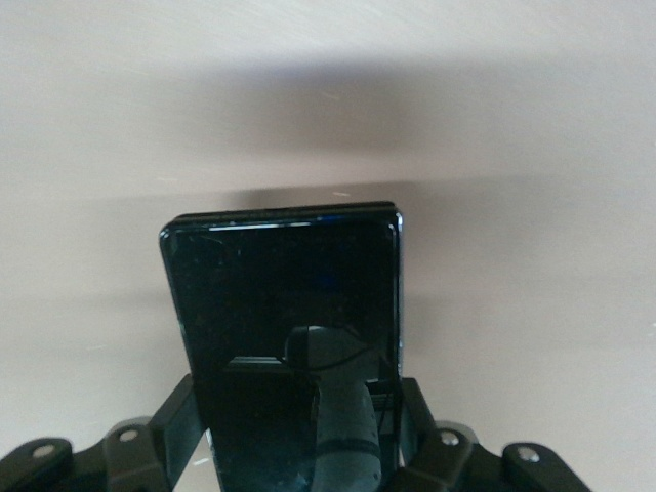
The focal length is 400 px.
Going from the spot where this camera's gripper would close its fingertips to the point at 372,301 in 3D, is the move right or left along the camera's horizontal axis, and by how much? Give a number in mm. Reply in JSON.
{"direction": "right", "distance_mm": 23}

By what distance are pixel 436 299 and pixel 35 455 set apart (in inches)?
5.98

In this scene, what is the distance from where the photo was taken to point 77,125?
15.7cm

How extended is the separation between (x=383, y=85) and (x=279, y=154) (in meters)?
0.05

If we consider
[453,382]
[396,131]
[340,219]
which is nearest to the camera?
[340,219]

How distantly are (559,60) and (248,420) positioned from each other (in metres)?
0.17

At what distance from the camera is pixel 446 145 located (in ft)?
0.50

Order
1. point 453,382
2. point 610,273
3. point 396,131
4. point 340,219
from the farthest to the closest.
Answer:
point 453,382 > point 610,273 > point 396,131 > point 340,219

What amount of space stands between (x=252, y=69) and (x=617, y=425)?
0.834 feet

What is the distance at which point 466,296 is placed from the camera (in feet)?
0.60

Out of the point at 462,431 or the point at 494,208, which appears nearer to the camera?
the point at 462,431

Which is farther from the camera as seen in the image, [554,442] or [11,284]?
[554,442]

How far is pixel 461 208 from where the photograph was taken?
0.16 metres

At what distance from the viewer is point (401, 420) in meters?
0.14

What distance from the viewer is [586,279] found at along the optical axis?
17.5cm

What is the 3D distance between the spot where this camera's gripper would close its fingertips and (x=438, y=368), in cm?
7.5

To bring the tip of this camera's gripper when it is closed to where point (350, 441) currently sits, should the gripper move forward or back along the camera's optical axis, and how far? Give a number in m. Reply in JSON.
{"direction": "back", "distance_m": 0.033}

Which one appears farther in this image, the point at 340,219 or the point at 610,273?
the point at 610,273

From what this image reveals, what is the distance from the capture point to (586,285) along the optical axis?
17.7 centimetres

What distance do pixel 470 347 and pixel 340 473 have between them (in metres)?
0.10

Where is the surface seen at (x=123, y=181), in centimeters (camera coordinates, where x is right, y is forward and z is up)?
(-8.7, 16.6, 2.8)

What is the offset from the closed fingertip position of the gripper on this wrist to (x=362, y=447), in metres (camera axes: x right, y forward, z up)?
(0.021, -0.033, -0.007)

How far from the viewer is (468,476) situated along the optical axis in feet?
0.33

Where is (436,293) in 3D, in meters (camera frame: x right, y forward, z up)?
(0.048, 0.182, -0.021)

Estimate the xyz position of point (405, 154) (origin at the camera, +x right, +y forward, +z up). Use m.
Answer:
(0.029, 0.155, 0.037)

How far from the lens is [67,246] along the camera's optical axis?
0.594 ft

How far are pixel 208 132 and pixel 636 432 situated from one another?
0.27 meters
